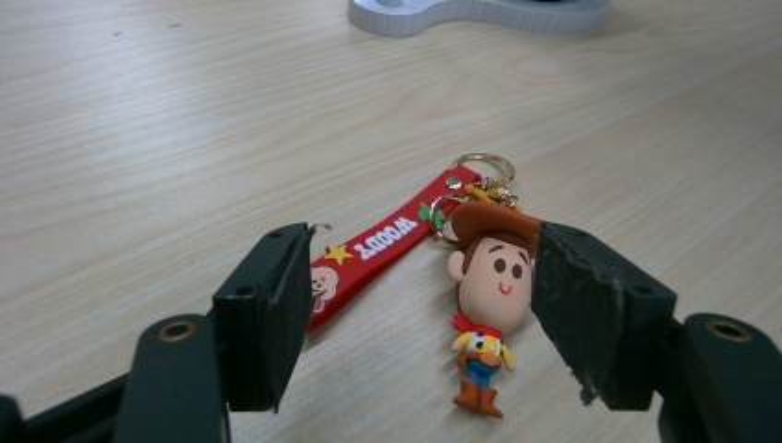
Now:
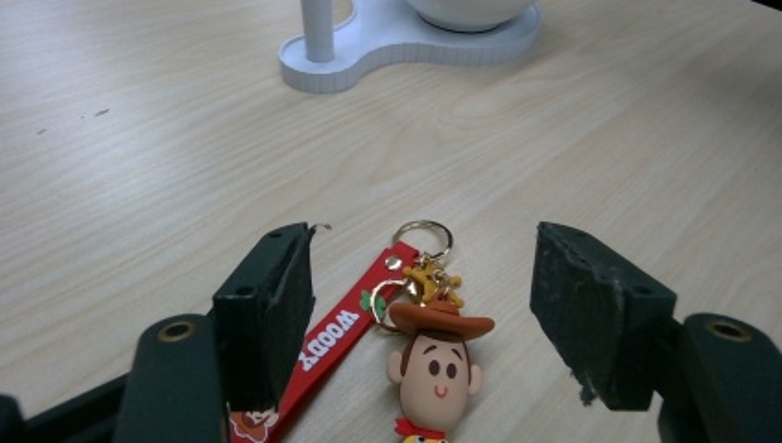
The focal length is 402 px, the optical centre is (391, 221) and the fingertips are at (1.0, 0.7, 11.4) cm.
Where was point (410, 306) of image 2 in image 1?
[479, 205]
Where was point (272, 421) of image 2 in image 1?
[328, 295]
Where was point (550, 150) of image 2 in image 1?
[615, 112]
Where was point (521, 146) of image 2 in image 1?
[584, 106]
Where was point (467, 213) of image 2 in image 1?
[528, 154]
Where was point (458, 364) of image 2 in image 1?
[524, 267]
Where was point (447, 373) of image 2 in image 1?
[512, 273]
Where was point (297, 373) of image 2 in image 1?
[355, 261]
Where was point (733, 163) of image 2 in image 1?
out of view
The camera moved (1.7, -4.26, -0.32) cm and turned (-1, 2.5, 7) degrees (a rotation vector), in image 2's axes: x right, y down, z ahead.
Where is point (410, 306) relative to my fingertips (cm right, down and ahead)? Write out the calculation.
Match in image 1: (479, 205)
Lens distortion: small
Without the rotation = (479, 205) rotated by (1, -2.5, -7) degrees = (458, 189)
Parallax in y = 189 − 306 = -117 px
Pixels from centre = 189 − 221 = -32 px
Depth = (focal length × move down − pixels from centre × move ahead) ÷ parallax = (402 × (-4.26) − (-32) × (-0.32)) ÷ (-117) = (-1712.52 − 10.24) ÷ (-117) = -1722.76 ÷ (-117) = 14.7 cm
Right of the camera = (x − centre x) × depth ÷ focal length = (410 − 391) × 14.7 ÷ 402 = 0.7 cm
Down from the camera = (y − centre y) × depth ÷ focal length = (306 − 221) × 14.7 ÷ 402 = 3.1 cm
From the fingertips = (right, down, depth) − fingertips = (0.7, 3.1, 14.7) − (1.0, 0.7, 11.4) = (-0.3, 2.4, 3.3) cm
Between the fingers? no
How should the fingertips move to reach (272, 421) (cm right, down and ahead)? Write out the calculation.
Match in image 1: (328, 295)
Lens distortion: small
Without the rotation = (328, 295) rotated by (1, -2.5, -7) degrees = (319, 297)
Parallax in y = 297 − 421 = -124 px
Pixels from centre = 297 − 221 = 76 px
Depth = (focal length × move down − pixels from centre × move ahead) ÷ parallax = (402 × (-4.26) − 76 × (-0.32)) ÷ (-124) = (-1712.52 − (-24.32)) ÷ (-124) = -1688.2 ÷ (-124) = 13.6 cm
Right of the camera = (x − centre x) × depth ÷ focal length = (272 − 391) × 13.6 ÷ 402 = -4.0 cm
Down from the camera = (y − centre y) × depth ÷ focal length = (421 − 221) × 13.6 ÷ 402 = 6.8 cm
From the fingertips = (right, down, depth) − fingertips = (-4.0, 6.8, 13.6) − (1.0, 0.7, 11.4) = (-5.0, 6.1, 2.2) cm
Between the fingers? no
